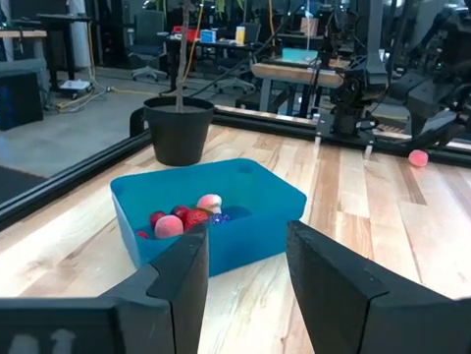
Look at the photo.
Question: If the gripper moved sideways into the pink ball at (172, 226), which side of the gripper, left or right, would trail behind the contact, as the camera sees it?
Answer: Right

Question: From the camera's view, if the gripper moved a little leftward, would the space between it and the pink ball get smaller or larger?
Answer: Smaller

